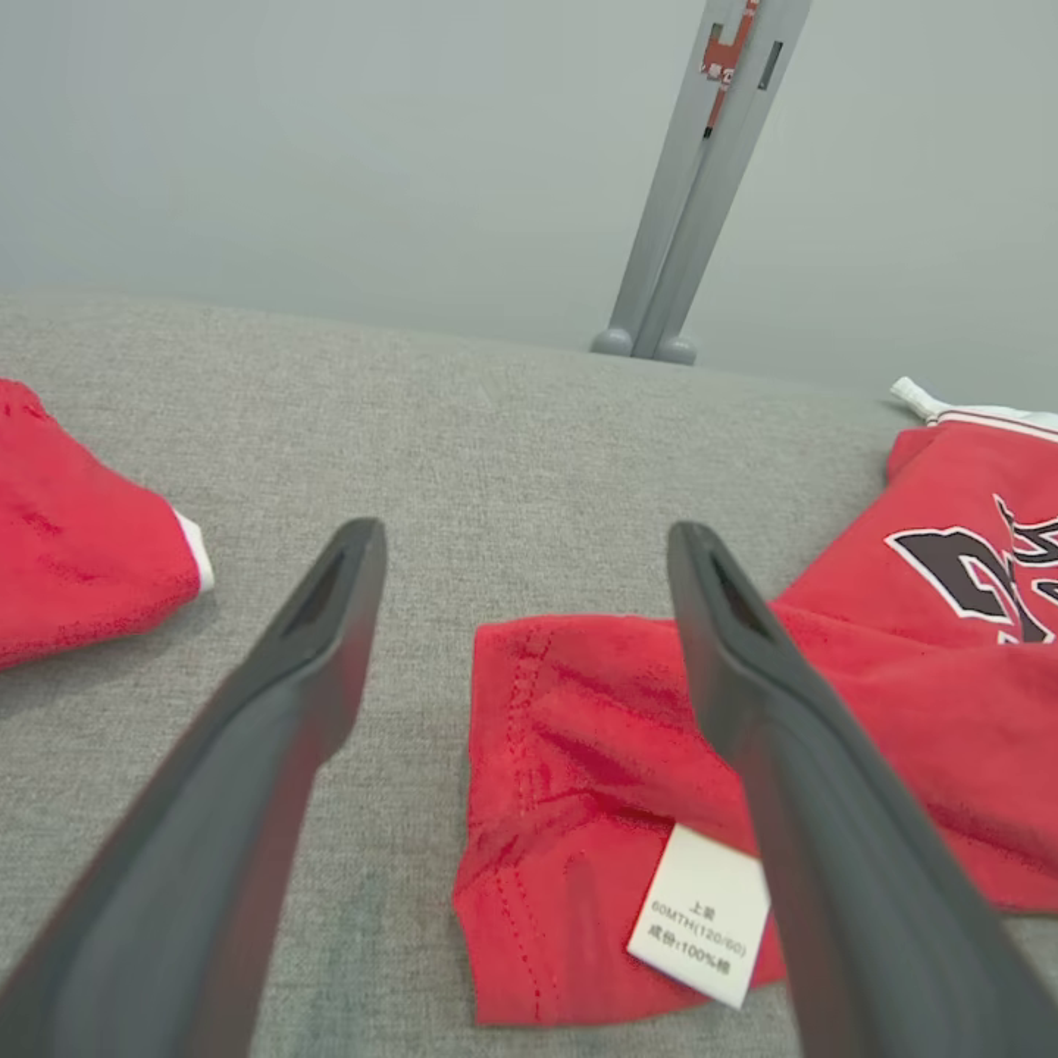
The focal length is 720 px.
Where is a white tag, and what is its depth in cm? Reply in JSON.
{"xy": [710, 901], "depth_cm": 16.1}
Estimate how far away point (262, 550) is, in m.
0.234
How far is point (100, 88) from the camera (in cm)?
53.2
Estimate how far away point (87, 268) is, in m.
0.620
